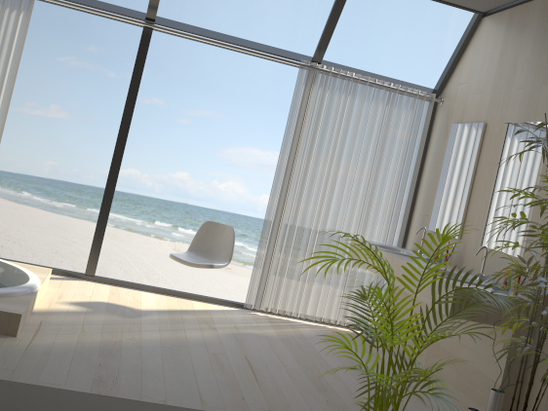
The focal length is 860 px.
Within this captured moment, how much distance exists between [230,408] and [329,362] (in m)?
1.63

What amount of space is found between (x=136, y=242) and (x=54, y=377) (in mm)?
13138

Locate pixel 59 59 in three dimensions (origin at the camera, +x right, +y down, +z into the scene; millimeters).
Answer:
(-4001, -2751, 16585)

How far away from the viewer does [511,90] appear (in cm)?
582

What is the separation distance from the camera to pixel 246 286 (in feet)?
57.2

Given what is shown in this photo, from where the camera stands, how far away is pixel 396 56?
1711cm

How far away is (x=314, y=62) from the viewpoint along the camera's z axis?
7025 millimetres

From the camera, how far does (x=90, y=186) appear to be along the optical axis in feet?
55.8

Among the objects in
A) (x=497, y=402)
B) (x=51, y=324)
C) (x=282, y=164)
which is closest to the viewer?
(x=497, y=402)

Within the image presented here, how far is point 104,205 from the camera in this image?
6974 millimetres

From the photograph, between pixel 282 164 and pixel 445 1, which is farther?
pixel 282 164

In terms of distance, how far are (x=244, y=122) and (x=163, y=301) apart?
10.8 metres

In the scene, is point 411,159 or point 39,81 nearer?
point 411,159

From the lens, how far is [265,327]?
21.6 feet

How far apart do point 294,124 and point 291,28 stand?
1058 centimetres

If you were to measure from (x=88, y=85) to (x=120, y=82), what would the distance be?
1.96ft

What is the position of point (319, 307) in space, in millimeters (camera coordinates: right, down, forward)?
(380, 842, 7203)

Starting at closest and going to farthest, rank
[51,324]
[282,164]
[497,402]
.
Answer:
1. [497,402]
2. [51,324]
3. [282,164]

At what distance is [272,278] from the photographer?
710 centimetres

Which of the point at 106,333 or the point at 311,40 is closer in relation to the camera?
the point at 106,333

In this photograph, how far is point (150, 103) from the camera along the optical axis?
1708 centimetres

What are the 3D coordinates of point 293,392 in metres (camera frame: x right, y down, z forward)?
(0.11, 1.03, 4.83)

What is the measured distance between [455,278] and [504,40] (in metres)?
3.11
